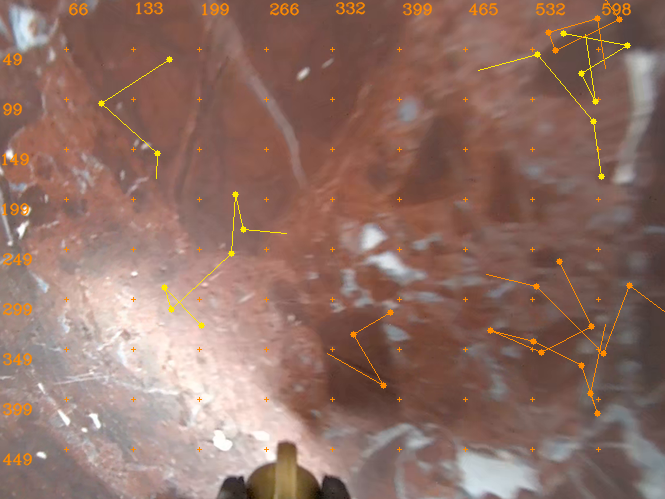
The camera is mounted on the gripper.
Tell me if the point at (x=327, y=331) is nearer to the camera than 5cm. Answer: no
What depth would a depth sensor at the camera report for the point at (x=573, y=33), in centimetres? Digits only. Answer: 10.5
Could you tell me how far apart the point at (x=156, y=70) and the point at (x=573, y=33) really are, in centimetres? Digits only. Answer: 10.5
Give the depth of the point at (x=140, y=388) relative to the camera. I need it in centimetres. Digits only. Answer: 11.9
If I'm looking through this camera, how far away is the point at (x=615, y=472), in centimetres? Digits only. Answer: 11.9
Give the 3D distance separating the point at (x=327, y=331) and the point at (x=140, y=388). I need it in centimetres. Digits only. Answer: 6.2
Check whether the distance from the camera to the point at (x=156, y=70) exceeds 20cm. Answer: no
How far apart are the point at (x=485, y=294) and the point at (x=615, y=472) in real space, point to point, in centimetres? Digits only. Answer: 5.9
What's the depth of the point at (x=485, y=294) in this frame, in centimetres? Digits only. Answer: 11.3
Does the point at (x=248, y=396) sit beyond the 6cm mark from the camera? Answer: yes
